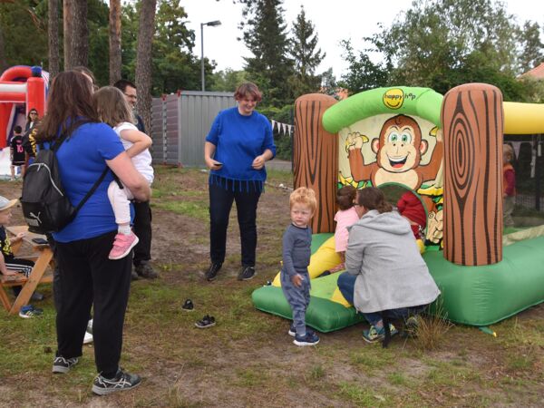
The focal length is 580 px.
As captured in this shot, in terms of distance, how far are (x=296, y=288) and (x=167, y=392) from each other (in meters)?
1.21

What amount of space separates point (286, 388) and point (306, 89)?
152 ft

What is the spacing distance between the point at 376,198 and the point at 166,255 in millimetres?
3687

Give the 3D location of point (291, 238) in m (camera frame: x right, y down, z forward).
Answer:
(0.13, 0.24, 3.93)

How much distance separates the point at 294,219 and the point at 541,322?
7.04ft

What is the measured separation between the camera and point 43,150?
2963mm

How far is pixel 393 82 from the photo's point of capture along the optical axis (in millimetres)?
19250

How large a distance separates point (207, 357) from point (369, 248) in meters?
1.29

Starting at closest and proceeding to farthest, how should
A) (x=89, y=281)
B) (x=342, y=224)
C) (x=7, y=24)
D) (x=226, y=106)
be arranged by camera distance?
1. (x=89, y=281)
2. (x=342, y=224)
3. (x=226, y=106)
4. (x=7, y=24)

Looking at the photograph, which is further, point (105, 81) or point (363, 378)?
point (105, 81)

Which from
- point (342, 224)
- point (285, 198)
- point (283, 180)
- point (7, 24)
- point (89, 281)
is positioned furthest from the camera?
point (7, 24)

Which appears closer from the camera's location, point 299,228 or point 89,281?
point 89,281

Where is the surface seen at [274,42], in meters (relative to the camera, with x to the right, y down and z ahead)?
(0.20, -14.08, 50.53)

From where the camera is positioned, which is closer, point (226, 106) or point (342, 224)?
point (342, 224)

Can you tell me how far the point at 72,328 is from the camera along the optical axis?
128 inches

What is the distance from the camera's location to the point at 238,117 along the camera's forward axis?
18.4ft

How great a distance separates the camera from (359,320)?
4.37 metres

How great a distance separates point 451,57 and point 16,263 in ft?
56.7

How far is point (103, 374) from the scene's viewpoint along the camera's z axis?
3074 millimetres

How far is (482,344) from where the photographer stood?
396 centimetres

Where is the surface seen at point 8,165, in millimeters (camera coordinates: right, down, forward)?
(-6882, -1007, 15172)

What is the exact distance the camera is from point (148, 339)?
4.04 meters

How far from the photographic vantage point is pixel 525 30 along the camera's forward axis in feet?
224
